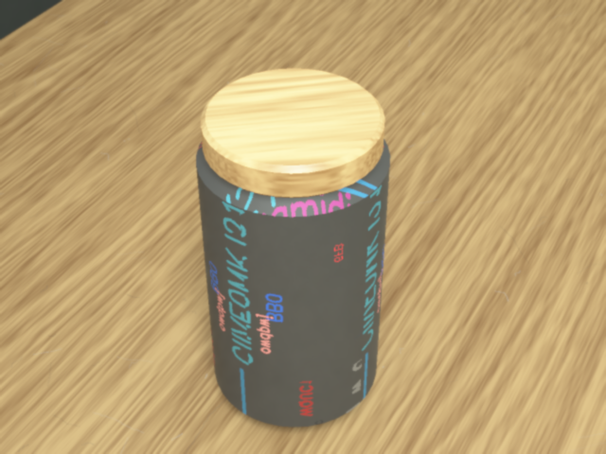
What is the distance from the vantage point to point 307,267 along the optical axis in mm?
389

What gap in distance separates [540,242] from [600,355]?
87mm

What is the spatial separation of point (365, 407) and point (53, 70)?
1.209 feet

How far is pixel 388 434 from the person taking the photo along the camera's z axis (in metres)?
0.455

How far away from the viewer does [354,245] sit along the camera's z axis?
0.392 meters

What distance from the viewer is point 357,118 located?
0.386 meters

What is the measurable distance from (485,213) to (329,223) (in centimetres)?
22.3

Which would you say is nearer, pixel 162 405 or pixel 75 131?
pixel 162 405

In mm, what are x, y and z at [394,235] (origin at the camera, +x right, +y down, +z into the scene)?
(52, 5, 563)

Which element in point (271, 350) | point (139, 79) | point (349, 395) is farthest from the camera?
point (139, 79)

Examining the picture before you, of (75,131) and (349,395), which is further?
(75,131)

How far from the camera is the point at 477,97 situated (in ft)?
2.207

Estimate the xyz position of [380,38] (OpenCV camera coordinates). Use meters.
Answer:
(0.057, -0.140, 0.736)

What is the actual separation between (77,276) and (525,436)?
249mm

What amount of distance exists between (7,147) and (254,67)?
0.181m

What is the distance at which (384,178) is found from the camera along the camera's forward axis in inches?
15.36

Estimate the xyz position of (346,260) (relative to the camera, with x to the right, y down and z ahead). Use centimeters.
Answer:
(1.7, 1.3, 39.4)

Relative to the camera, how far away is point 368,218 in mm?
390

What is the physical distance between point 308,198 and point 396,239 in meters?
0.195

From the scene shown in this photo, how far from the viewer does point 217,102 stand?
1.296 feet

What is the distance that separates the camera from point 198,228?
1.865 ft

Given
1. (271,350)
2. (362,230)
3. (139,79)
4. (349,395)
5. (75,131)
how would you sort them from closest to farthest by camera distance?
(362,230) < (271,350) < (349,395) < (75,131) < (139,79)

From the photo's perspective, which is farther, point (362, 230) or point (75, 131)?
point (75, 131)
